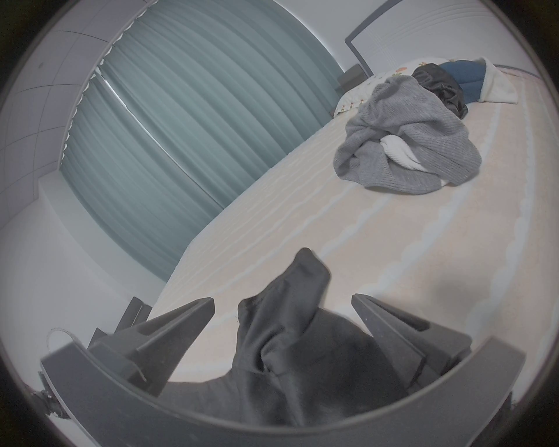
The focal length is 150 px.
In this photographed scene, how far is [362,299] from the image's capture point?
84mm

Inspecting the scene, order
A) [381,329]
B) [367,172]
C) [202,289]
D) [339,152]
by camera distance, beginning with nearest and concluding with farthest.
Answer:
1. [381,329]
2. [367,172]
3. [339,152]
4. [202,289]

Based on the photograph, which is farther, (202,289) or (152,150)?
(152,150)

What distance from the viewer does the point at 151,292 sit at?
1645 millimetres

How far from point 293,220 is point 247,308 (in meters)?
0.172

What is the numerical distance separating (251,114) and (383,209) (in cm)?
131.8

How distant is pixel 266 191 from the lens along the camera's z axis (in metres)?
0.589

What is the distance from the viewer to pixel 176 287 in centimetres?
53.4

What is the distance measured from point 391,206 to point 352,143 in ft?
0.460

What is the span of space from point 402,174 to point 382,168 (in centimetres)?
2.7

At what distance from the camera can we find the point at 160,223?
56.80 inches

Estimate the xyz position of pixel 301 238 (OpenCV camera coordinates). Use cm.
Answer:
(3.4, 2.3, 22.9)

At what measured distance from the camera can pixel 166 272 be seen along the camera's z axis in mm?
1820

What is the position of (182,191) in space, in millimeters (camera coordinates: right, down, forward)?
(-953, -323, 1310)

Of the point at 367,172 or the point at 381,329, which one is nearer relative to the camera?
the point at 381,329

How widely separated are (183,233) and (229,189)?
76.9 centimetres

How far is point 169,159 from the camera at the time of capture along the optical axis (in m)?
1.150

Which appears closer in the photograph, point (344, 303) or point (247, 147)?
point (344, 303)

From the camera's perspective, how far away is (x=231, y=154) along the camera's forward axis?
121.4cm

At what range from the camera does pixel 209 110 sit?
1004mm

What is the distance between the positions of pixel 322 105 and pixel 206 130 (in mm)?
1043

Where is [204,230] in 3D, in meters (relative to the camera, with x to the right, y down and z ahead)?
(-0.576, 0.052, 1.090)

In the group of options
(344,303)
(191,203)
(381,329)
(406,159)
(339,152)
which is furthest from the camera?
(191,203)
